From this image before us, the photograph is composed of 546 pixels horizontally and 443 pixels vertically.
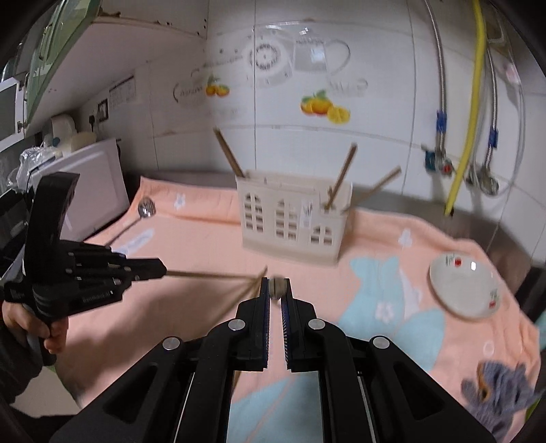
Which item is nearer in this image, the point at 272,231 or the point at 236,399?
the point at 236,399

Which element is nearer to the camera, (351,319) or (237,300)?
(351,319)

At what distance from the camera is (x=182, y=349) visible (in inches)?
2.44

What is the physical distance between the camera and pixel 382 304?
28.6cm

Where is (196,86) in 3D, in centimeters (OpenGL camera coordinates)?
(-18.3, 35.1, -39.5)

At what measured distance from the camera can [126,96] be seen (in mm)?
450

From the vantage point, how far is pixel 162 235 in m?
0.455

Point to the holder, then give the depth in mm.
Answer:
(293, 217), 340 mm

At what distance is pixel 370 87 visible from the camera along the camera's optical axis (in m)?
0.298

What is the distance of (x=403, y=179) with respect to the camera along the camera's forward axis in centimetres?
36.6

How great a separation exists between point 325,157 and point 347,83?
0.166 metres

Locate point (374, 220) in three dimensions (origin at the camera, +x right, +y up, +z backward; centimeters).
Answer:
(21.1, 2.2, -39.6)

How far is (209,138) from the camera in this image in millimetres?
460

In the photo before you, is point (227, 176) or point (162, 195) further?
point (162, 195)

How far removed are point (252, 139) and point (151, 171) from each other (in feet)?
1.164

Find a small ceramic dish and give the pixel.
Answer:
(464, 286)

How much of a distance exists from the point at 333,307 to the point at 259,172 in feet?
0.896

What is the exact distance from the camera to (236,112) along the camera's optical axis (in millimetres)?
408

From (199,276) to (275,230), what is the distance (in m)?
0.155
